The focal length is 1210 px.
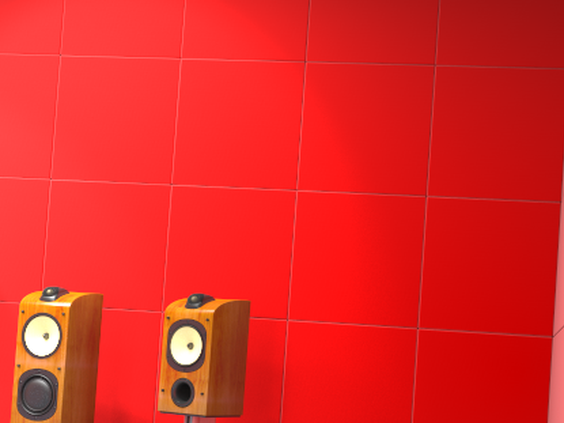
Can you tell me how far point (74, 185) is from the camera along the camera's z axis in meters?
4.83

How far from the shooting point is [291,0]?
15.6 feet

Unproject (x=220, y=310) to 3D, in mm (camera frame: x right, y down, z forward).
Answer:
(-208, 338, 4094)

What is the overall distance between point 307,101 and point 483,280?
97cm

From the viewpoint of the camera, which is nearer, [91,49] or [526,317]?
[526,317]

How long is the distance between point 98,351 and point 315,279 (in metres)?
0.86

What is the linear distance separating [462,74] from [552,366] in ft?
3.80

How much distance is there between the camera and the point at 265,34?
15.6 feet

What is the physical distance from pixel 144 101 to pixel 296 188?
709mm

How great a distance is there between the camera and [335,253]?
15.1 ft

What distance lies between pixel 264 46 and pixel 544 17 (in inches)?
42.2

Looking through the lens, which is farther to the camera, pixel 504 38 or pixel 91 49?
pixel 91 49

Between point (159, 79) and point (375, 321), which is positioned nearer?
point (375, 321)

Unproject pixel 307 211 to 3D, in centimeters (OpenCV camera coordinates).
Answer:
(10, 0, 464)

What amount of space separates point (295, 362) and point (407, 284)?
20.3 inches

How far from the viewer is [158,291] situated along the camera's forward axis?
471 cm

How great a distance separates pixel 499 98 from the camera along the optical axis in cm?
455

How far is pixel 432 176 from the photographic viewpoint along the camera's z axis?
4561 millimetres

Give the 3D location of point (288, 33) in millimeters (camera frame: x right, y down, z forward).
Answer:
(28, -686, 4744)

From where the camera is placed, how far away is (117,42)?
4.87 meters

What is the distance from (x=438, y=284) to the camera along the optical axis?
14.8ft
